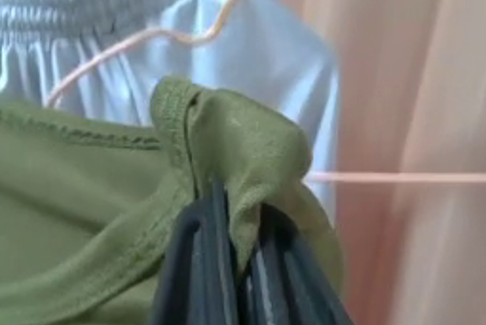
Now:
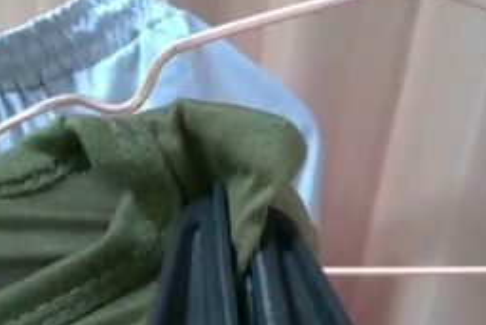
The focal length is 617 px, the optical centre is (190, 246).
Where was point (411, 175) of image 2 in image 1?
[433, 116]
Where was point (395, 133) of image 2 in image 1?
[420, 78]
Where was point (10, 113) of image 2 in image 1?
[88, 56]
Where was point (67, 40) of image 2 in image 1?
out of view
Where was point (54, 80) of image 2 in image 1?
[125, 27]
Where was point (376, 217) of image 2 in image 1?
[401, 156]
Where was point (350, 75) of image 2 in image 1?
[378, 25]
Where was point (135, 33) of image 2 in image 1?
out of view
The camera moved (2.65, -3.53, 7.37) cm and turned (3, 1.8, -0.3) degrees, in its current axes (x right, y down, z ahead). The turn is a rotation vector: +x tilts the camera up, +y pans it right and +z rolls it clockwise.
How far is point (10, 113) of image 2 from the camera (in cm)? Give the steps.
In image 1: (88, 56)
Lens distortion: small
Without the rotation = (88, 56) rotated by (-3, -1.8, 0.3) degrees = (71, 89)
Disparity in x = 71 - 10 = 61 px
Pixels from centre = 71 - 190 = -119 px
Depth = (focal length * move right - pixels from centre * move ahead) / disparity = (617 * 2.65 - (-119) * 7.37) / 61 = (1635.05 - (-877.03)) / 61 = 2512.08 / 61 = 41.2 cm
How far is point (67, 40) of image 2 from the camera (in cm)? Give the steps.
In image 1: out of view, so can't triangulate
Depth by eye: about 40.8 cm
